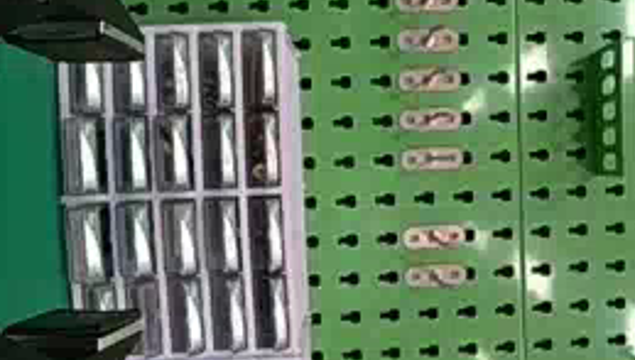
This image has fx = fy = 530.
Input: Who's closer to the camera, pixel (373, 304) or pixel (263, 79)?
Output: pixel (263, 79)
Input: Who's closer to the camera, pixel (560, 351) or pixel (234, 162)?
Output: pixel (234, 162)
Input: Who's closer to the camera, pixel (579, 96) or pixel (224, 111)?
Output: pixel (224, 111)
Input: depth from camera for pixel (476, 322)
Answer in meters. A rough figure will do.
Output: roughly 0.75 meters
